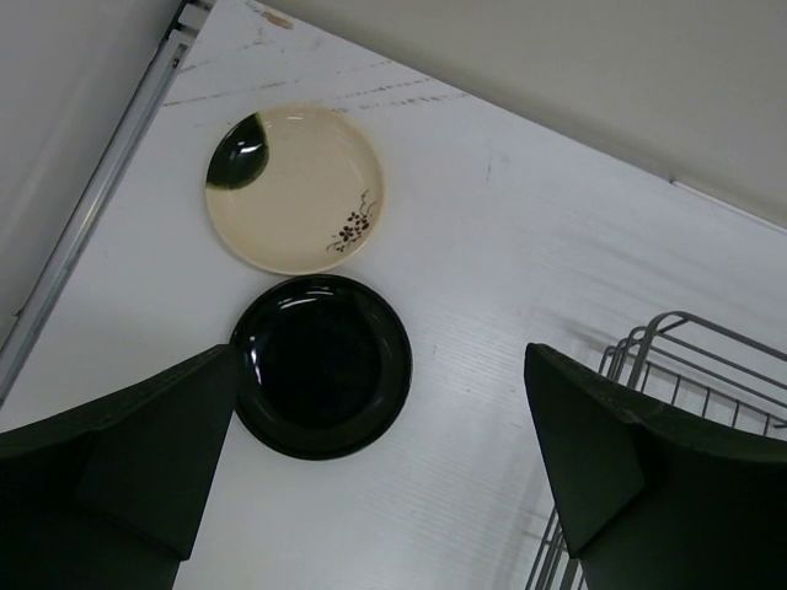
Left of the end effector or right of it, where's the cream plate @ (296,187)? left
how far till the fingertips are even with the cream plate @ (296,187)
Measure in centimeters. approximately 26.2cm
From this vantage point, how far off is the black plate @ (321,364)? Measure in centimeters. approximately 39.9cm
You're trying to reach the black plate @ (321,364). Move left or right? left
